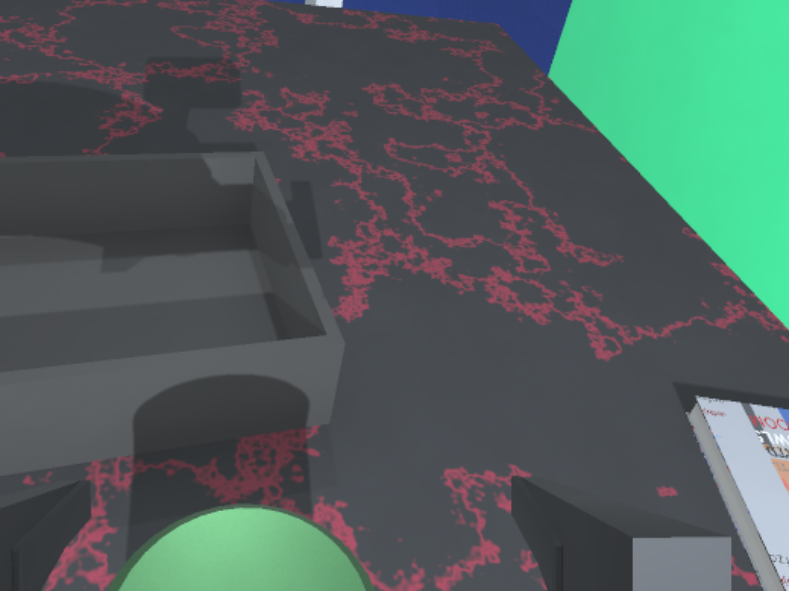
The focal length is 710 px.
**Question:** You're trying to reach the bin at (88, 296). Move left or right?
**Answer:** To line up with the bin at (88, 296), the gripper must shift left.

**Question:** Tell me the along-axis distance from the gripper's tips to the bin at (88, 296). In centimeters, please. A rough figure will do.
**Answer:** Along the gripper's pointing direction, the bin at (88, 296) lies ahead of the fingertips by 28 centimeters.

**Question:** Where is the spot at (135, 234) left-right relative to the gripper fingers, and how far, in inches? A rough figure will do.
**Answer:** Laterally, the spot at (135, 234) lies away from the gripper tips by 5 inches to the left.

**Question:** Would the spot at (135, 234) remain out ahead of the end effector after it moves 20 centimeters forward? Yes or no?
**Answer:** yes

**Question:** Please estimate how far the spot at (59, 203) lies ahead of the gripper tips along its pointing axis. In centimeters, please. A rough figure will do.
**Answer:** The approach depth from the fingertips to the spot at (59, 203) is about 31 centimeters.

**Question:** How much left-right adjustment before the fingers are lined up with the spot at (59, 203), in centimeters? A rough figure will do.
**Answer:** Measured left/right from the fingertips, the spot at (59, 203) sits 17 centimeters to the left.

